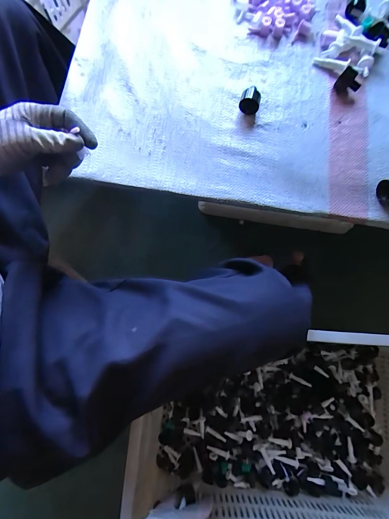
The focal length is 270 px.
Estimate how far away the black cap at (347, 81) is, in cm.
42.6
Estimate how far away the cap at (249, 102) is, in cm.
41.2
